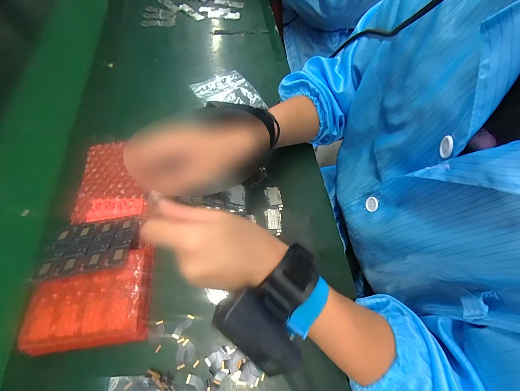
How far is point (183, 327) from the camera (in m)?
0.255
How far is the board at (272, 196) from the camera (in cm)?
33.1
